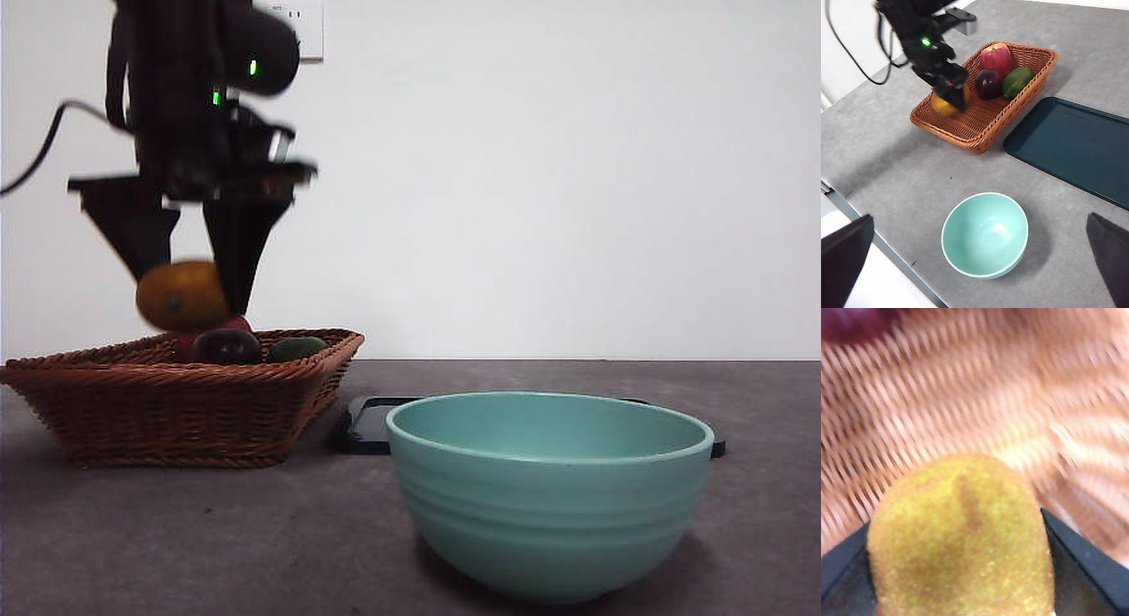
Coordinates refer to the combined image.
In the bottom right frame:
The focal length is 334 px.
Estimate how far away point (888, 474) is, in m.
0.205
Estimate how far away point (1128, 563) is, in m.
0.157
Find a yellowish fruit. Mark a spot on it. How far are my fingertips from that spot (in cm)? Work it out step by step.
Where the fingertips would meet: pixel (967, 519), depth ≈ 12.3 cm
Yellowish fruit: pixel (960, 538), depth ≈ 8.1 cm
Forward = object depth - fingertip depth = 8.1 - 12.3 = -4.2 cm
Right of the fingertips ≈ -0.2 cm
Down from the fingertips ≈ -0.6 cm
Straight-line distance = √(forward² + right² + down²) = √((-4.2)² + (-0.2)² + (-0.6)²) = 4.2 cm
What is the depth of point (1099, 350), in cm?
13.9
